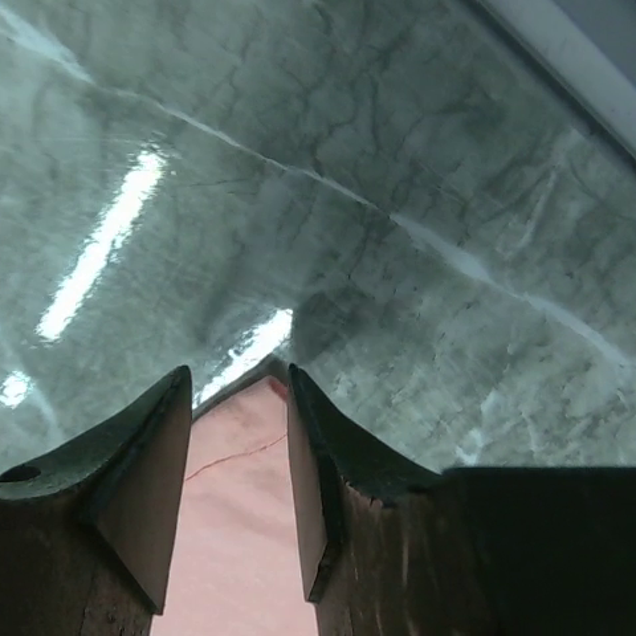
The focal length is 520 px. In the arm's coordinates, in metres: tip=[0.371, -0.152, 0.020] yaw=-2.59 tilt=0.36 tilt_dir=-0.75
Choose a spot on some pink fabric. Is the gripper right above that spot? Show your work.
Pink fabric: at (235, 583)
Where the gripper would land: (241, 361)
Error right in the picture ≈ -0.004 m
Error up in the picture ≈ -0.116 m
Picture right, in the arm's axes = (cos(yaw), sin(yaw)) = (cos(-2.59), sin(-2.59)) = (-0.852, -0.524)
Picture up, in the arm's axes = (-sin(yaw), cos(yaw)) = (0.524, -0.852)
Move = error right × picture right + error up × picture up = -0.004 × (-0.852, -0.524) + (-0.116) × (0.524, -0.852) = (-0.057, 0.101) m
New position = tip + move = (0.371, -0.152) + (-0.057, 0.101) = (0.314, -0.051) m
Length of the move = √((-0.057)² + 0.101²) = 0.116 m
Lined up (within 0.02 m)? 0.116 ≥ 0.02, so no
